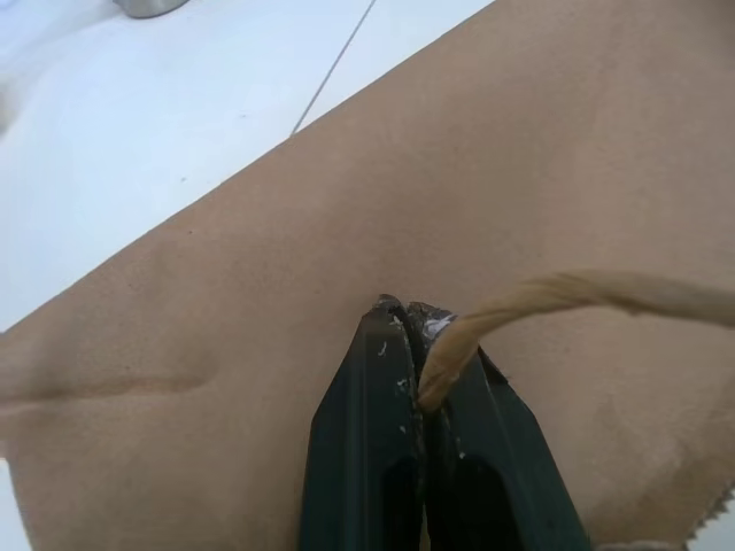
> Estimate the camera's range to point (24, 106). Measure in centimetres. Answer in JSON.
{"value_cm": 34.5}
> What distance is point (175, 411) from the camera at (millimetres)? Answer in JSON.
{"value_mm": 92}
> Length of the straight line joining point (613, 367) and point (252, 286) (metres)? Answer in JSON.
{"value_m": 0.082}
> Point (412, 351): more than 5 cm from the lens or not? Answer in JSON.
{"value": true}
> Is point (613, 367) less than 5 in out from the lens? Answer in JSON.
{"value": true}
